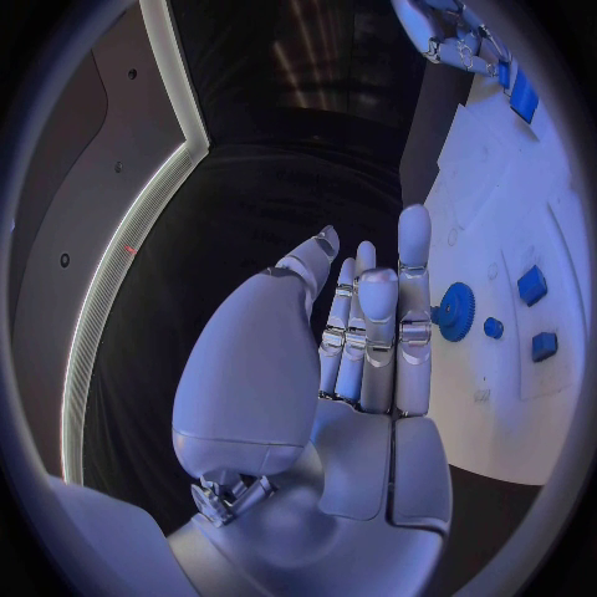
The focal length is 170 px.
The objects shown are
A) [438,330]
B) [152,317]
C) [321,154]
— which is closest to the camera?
[438,330]

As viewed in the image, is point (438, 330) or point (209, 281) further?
point (209, 281)

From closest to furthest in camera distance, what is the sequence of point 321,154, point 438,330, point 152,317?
1. point 438,330
2. point 152,317
3. point 321,154

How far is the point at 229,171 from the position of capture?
1.074 m

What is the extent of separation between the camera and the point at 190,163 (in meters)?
1.146

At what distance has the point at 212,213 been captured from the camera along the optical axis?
948mm

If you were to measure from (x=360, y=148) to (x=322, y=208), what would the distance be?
1.883 feet

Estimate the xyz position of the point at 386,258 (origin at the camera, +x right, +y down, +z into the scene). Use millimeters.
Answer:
(402, -162, 736)

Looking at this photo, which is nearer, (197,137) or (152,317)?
(152,317)

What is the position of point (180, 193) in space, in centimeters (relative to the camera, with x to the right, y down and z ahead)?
(-98.9, -70.9, 108.7)

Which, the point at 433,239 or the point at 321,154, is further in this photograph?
the point at 321,154

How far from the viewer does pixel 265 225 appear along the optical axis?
0.862 m

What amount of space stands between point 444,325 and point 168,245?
1.344 meters

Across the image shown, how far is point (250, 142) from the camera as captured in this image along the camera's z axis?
116.9 centimetres

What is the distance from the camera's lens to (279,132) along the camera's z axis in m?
1.059

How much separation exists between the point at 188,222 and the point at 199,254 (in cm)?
30.1

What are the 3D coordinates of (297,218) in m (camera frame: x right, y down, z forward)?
(-0.017, -0.348, 0.855)

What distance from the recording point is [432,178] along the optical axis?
26.8cm

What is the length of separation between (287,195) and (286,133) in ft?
1.806

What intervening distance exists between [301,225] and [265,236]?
19.1 centimetres

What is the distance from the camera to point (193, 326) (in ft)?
2.385

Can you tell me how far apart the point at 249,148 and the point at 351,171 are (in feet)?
2.752

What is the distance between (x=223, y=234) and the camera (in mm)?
878
